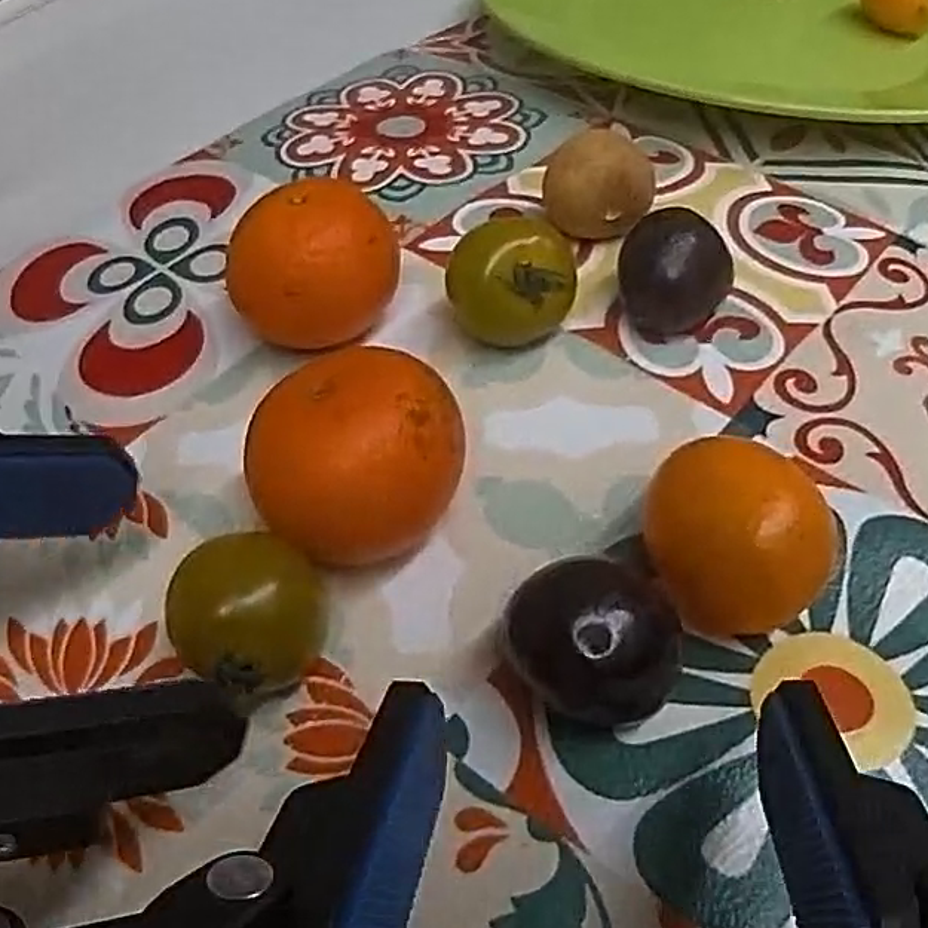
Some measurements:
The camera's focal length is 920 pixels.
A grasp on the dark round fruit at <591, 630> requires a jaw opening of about 1.0 inches.
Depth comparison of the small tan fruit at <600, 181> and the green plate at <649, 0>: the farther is the green plate.
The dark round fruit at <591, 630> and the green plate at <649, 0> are 11.7 inches apart.
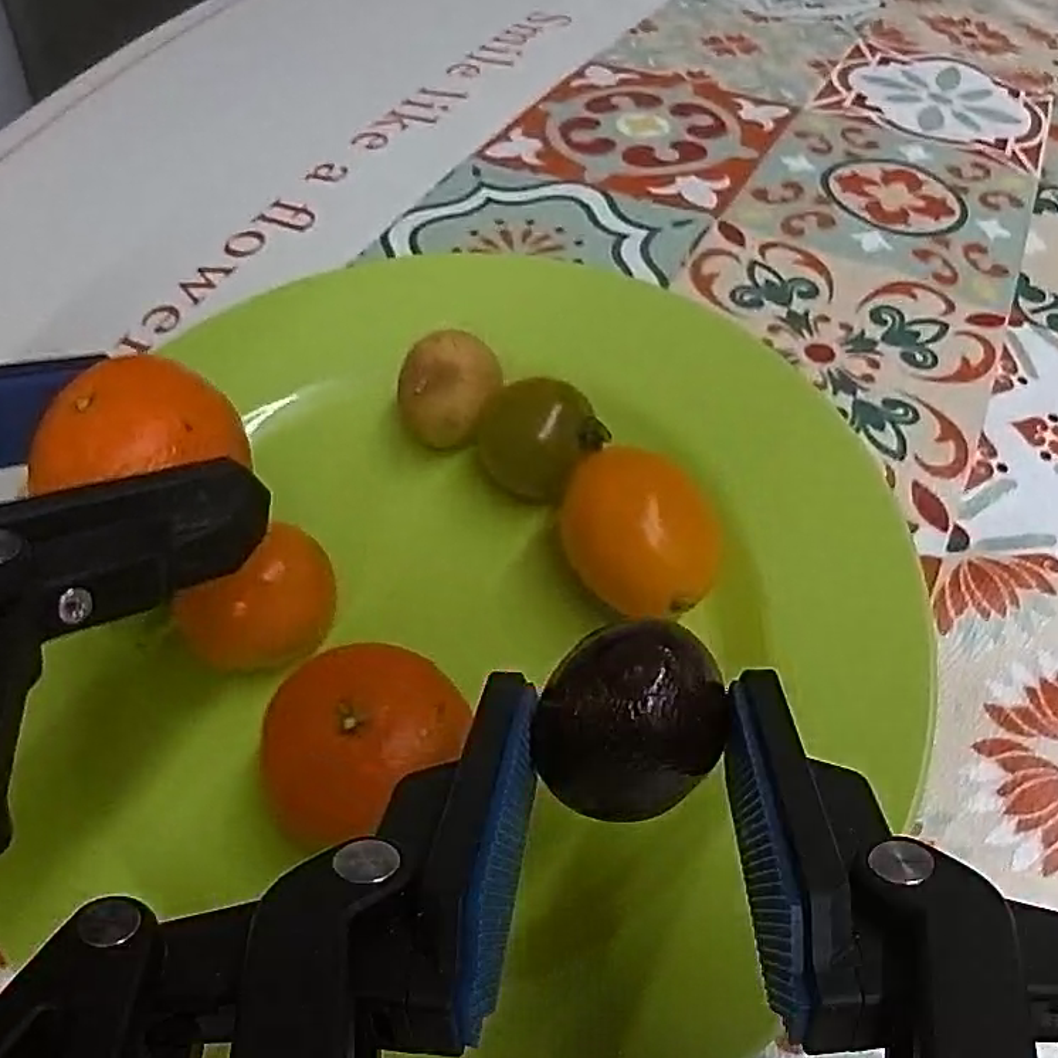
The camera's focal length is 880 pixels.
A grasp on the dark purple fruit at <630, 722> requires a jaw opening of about 1.1 inches.
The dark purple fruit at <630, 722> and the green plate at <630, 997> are 2.3 inches apart.
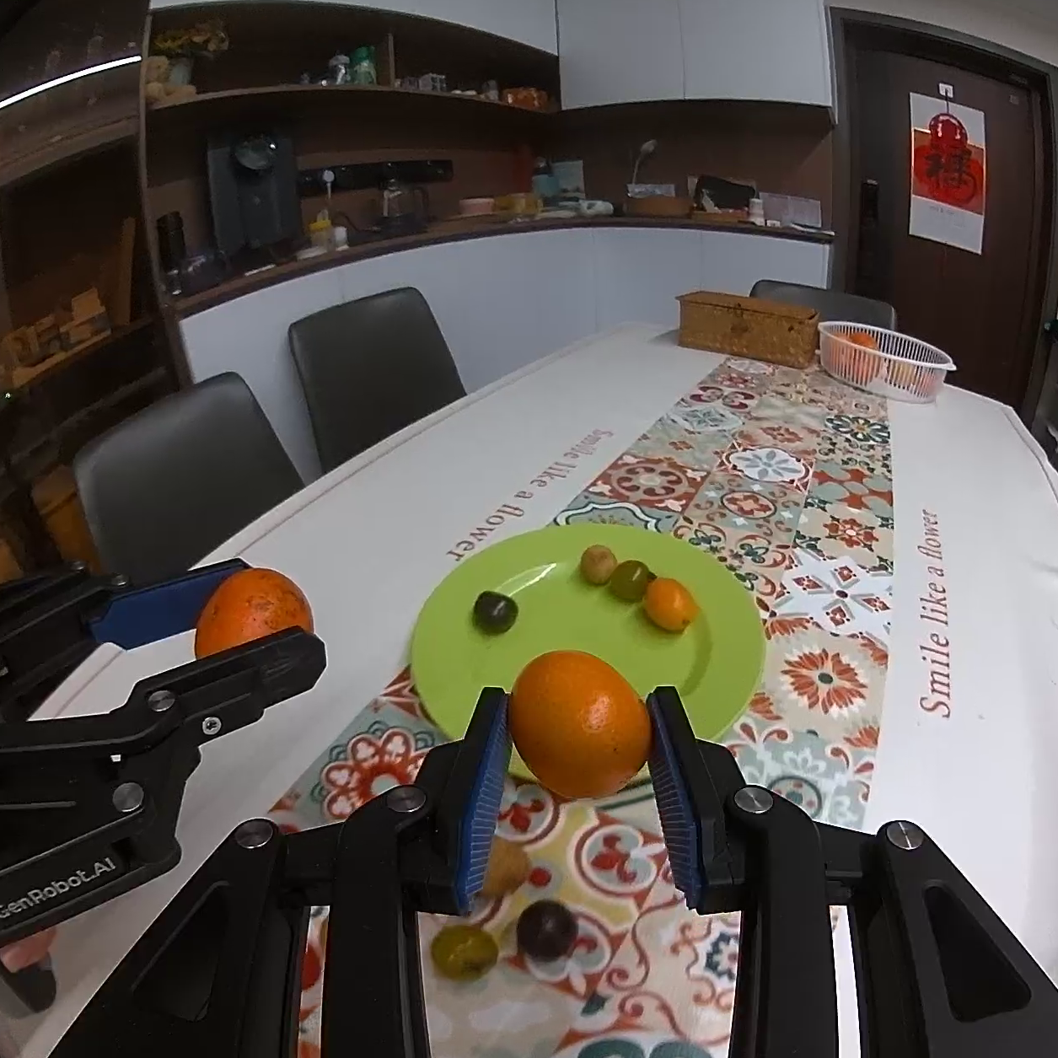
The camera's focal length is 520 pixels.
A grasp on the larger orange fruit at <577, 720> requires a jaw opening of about 1.1 inches.
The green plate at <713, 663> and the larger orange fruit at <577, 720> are 8.4 inches apart.
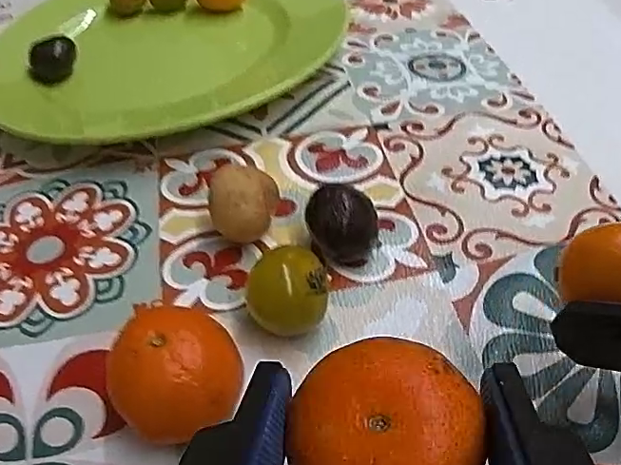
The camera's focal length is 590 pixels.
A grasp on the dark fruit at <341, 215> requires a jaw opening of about 1.0 inches.
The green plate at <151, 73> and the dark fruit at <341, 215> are 6.4 inches apart.
